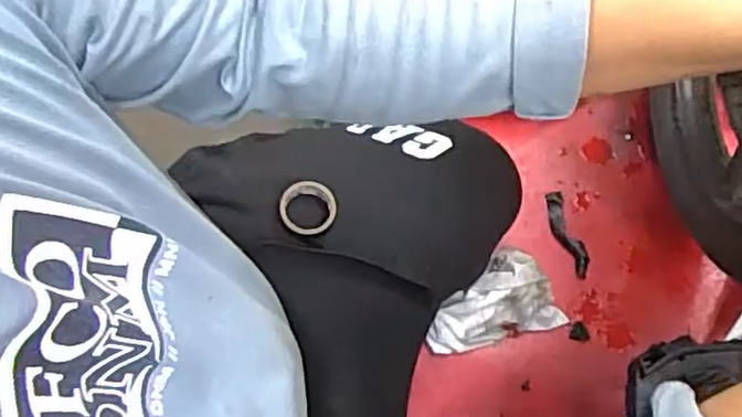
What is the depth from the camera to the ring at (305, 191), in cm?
58.7
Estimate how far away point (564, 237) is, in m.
0.821
